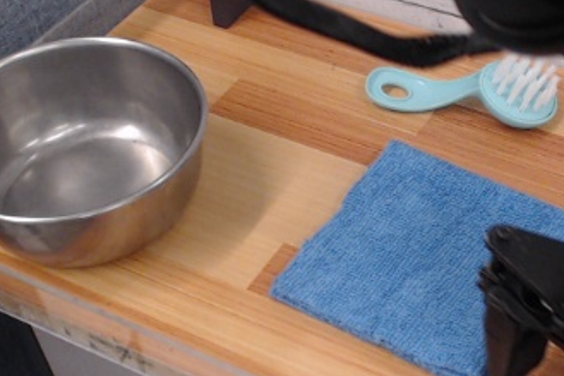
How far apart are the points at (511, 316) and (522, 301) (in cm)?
0.7
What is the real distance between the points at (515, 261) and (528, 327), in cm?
2.6
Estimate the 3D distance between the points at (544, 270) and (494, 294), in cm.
2.1
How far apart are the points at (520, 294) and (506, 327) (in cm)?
1.3
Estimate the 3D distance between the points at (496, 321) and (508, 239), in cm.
3.1
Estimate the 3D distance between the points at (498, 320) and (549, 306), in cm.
1.9
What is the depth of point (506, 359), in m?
0.378
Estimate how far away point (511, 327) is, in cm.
36.3
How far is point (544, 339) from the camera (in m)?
0.395
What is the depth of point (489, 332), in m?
0.376
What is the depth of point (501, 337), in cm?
37.2
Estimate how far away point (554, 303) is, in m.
0.344
